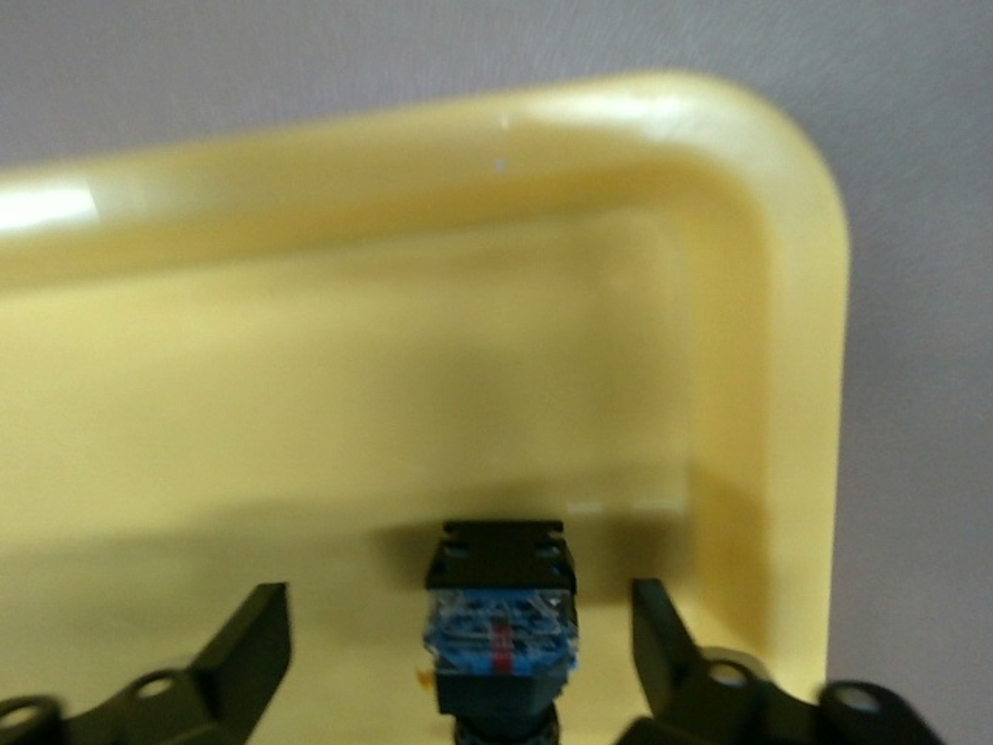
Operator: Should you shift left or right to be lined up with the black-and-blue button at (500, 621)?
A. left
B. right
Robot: B
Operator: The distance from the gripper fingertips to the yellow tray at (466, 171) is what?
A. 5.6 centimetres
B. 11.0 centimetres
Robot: B
